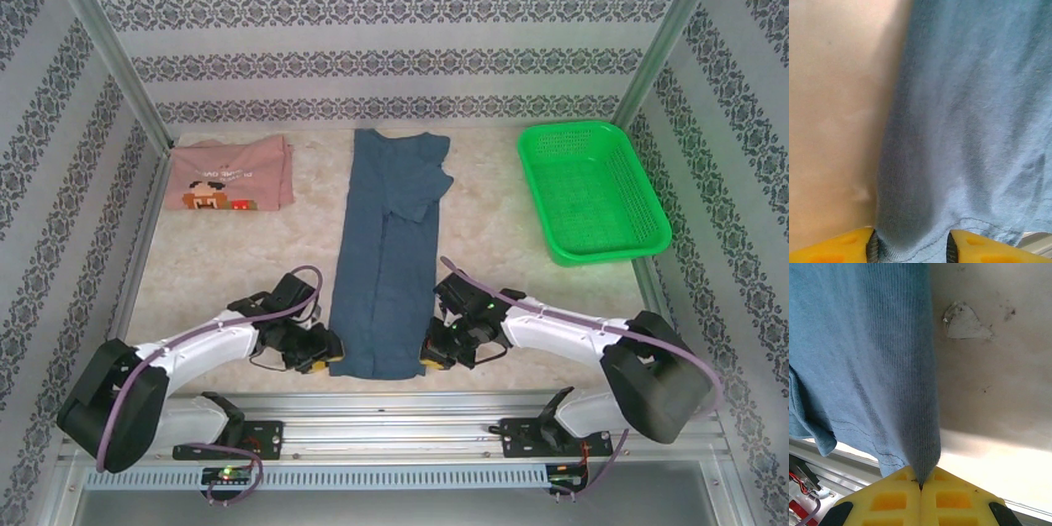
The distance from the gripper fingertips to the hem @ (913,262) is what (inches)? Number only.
1.0
